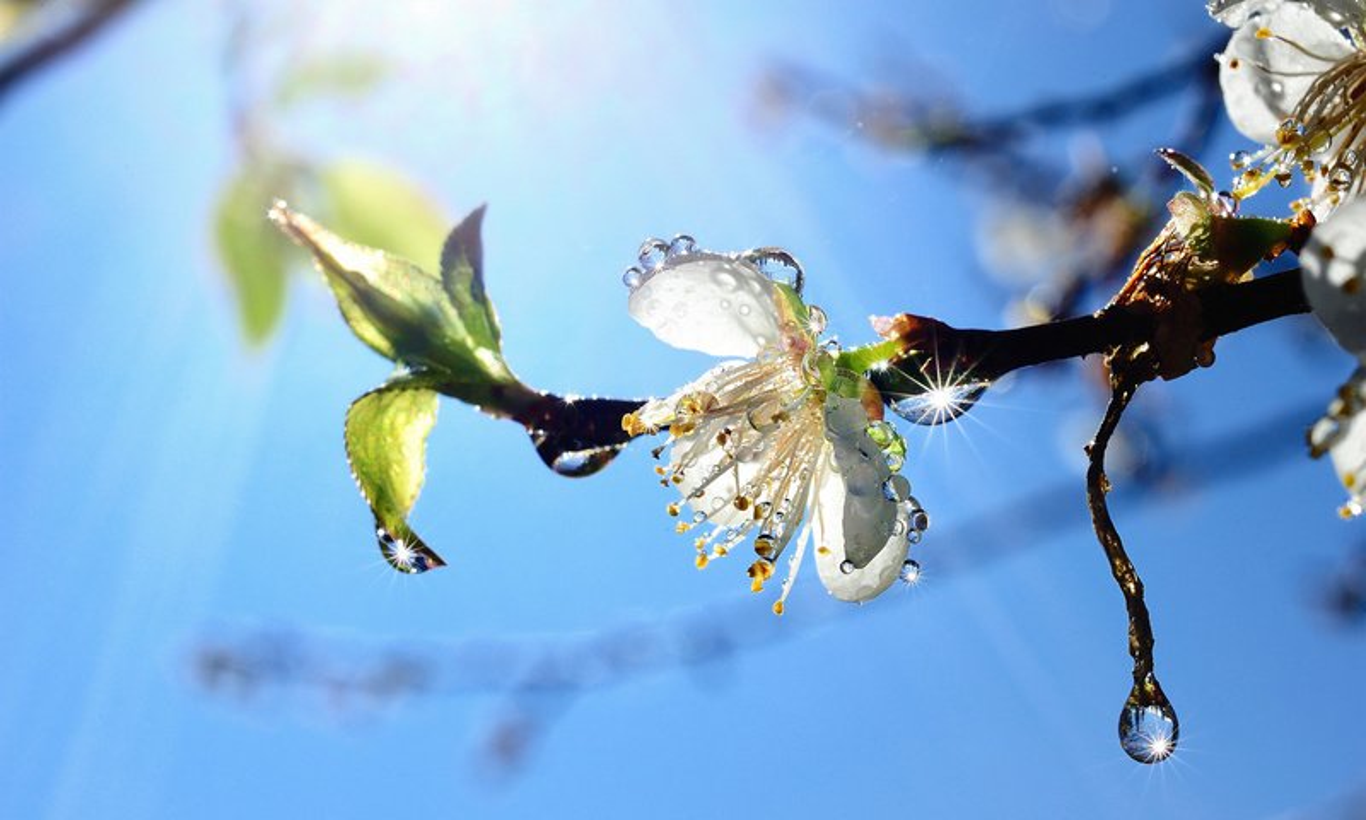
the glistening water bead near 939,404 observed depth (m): 0.08
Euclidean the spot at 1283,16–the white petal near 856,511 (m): 0.04
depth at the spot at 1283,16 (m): 0.10
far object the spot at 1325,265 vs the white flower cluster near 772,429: white flower cluster near 772,429
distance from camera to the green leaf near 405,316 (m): 0.08
